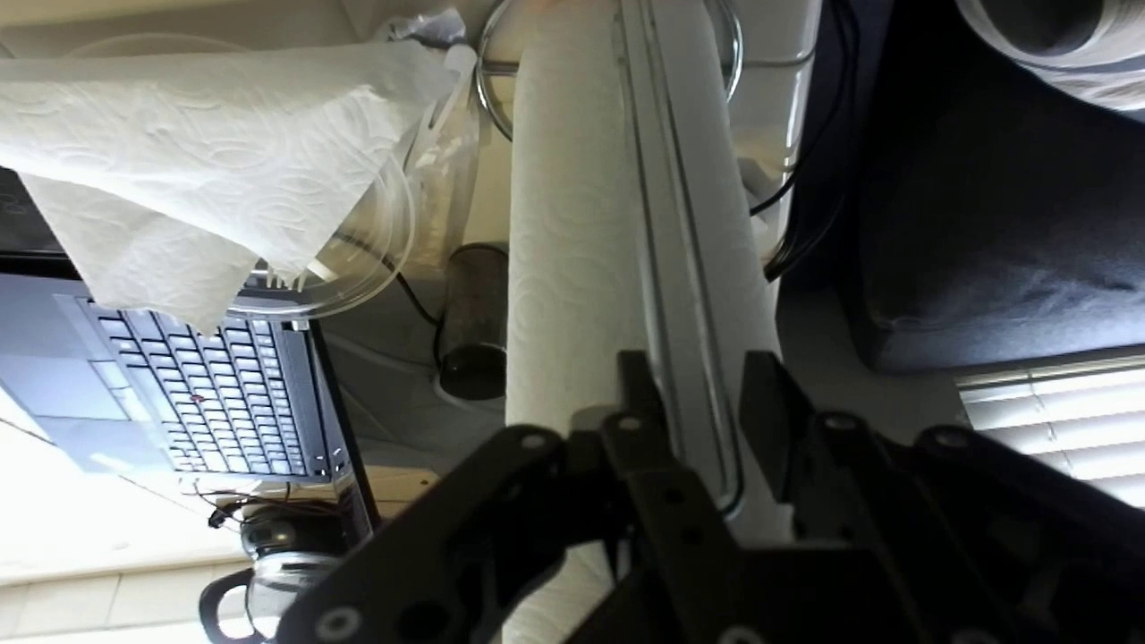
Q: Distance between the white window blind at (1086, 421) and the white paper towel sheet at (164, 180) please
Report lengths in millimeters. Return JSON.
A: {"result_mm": 1079}
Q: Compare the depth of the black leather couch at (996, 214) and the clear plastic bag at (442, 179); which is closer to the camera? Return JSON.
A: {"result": "clear plastic bag"}
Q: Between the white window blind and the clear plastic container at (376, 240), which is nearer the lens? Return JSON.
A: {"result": "clear plastic container"}
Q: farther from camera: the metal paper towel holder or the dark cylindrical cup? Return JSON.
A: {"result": "dark cylindrical cup"}
